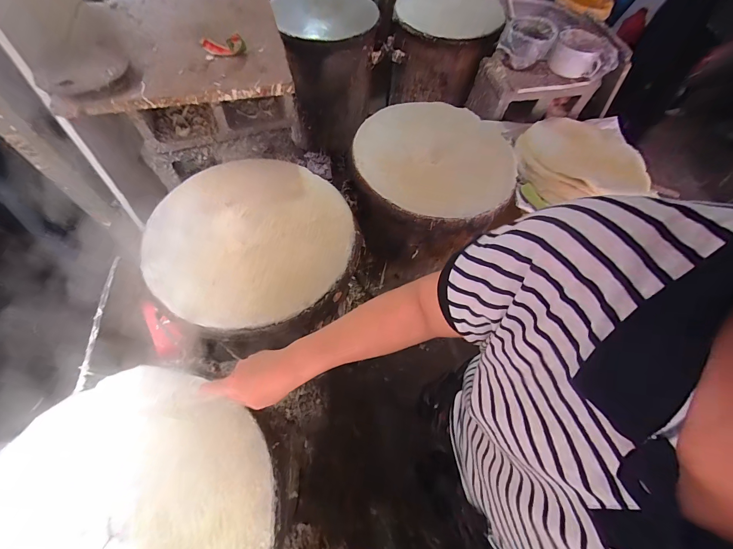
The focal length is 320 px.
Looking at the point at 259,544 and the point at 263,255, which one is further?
the point at 263,255

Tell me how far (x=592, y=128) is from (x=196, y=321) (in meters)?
1.292

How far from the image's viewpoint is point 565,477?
0.221 meters

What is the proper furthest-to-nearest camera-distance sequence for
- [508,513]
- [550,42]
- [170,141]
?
[550,42] > [170,141] > [508,513]

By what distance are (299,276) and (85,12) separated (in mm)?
755

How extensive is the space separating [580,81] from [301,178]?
101.2 centimetres

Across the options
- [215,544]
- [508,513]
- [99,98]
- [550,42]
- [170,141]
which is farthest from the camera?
[550,42]

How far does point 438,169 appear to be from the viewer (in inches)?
27.63

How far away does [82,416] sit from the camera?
1.475ft

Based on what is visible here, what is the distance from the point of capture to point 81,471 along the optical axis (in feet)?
1.383

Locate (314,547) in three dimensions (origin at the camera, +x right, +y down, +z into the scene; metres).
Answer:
(-0.128, 0.669, 0.774)

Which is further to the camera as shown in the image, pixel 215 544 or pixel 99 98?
pixel 99 98

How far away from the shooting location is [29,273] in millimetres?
1041

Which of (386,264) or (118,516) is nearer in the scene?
(118,516)

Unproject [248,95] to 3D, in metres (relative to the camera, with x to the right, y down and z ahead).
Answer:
(-0.231, -0.351, 0.619)

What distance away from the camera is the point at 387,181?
0.669m

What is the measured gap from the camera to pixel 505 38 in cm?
98.2

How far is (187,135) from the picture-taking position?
2.618 feet

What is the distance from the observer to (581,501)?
8.48 inches

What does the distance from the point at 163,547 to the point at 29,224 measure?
3.938 feet

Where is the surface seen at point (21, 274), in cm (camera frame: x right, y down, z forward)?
(-111.8, -0.1, 102.7)

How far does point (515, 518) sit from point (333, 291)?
38.7 centimetres

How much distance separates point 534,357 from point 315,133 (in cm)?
130.9
